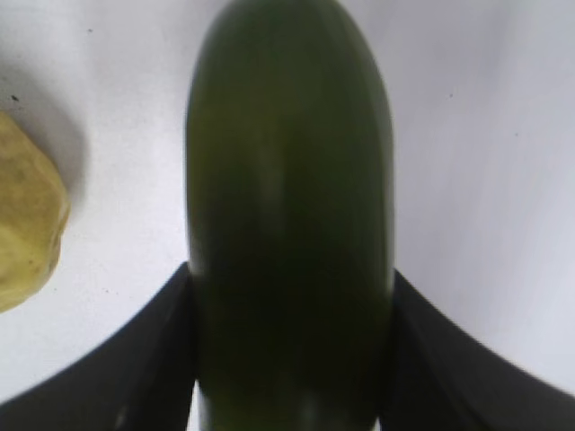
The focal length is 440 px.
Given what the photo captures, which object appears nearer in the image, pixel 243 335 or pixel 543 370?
pixel 243 335

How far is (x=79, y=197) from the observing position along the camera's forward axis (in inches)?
6.76

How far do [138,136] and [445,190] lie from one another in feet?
0.401

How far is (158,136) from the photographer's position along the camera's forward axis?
0.537 feet

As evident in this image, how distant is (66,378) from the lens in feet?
0.224

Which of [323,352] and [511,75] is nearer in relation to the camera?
[323,352]

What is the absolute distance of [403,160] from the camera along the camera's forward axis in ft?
0.571

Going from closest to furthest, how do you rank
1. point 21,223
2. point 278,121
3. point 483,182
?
point 278,121
point 21,223
point 483,182

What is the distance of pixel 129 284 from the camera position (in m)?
0.190

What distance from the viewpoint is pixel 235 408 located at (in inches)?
3.65

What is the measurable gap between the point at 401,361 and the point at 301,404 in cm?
2.2

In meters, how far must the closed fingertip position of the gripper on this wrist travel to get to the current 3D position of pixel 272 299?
0.039

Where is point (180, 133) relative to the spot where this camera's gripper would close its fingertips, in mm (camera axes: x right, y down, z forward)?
(-39, -50, 42)

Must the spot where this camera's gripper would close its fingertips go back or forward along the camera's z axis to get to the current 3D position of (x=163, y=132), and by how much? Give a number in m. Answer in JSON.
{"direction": "forward", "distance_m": 0.042}

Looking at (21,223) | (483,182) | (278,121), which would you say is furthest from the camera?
(483,182)

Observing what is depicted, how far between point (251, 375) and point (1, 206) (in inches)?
3.41

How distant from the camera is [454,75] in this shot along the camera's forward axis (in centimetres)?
16.1

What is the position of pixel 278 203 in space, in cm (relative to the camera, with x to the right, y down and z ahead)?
(-0.2, 0.1, 7.9)

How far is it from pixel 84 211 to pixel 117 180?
19 millimetres

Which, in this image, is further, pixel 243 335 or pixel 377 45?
pixel 377 45

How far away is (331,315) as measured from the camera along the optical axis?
84 millimetres

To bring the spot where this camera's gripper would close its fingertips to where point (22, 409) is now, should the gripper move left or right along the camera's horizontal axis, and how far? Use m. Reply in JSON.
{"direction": "left", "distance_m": 0.035}

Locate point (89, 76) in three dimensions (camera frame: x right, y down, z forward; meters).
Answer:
(-0.069, -0.042, 0.153)

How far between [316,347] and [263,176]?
3.5 cm

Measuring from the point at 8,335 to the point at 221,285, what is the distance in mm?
162

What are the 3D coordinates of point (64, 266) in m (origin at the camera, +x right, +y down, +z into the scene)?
(-0.093, 0.028, 0.184)

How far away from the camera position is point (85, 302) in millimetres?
193
